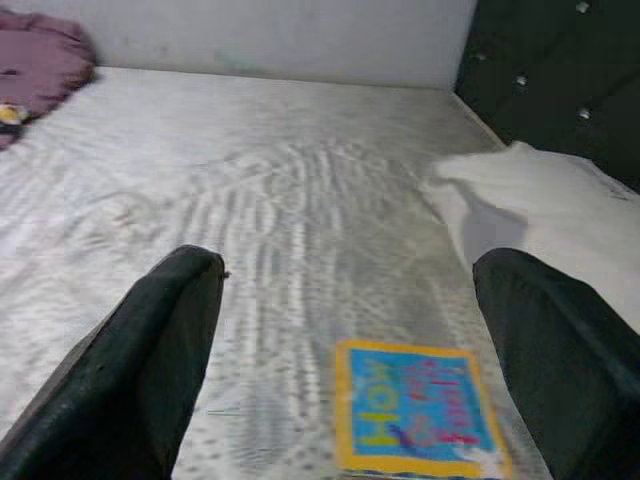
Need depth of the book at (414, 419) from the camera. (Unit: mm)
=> Approx. 473 millimeters
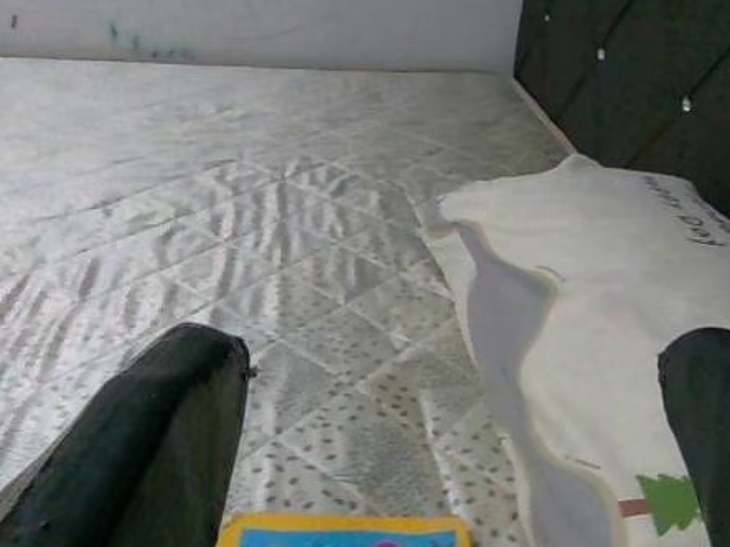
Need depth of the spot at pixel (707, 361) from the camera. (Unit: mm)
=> Approx. 91 millimeters
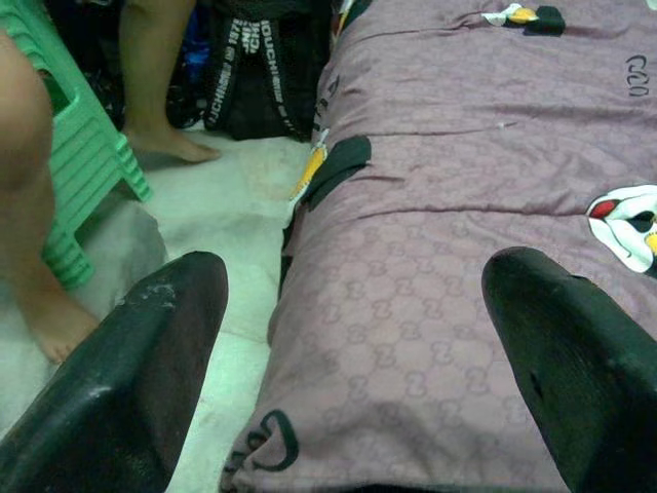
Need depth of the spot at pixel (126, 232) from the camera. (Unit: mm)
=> Approx. 925 millimeters
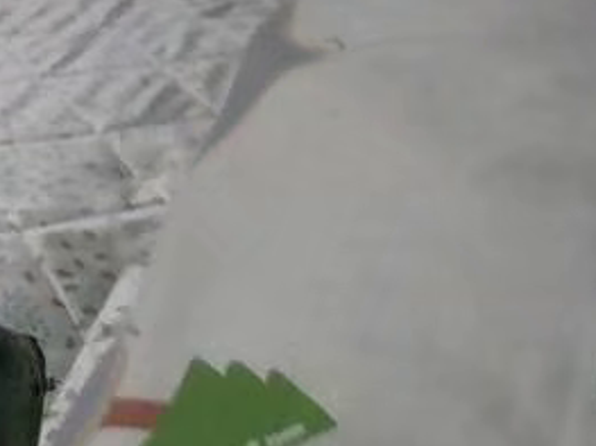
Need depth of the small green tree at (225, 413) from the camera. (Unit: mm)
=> Approx. 215 millimeters
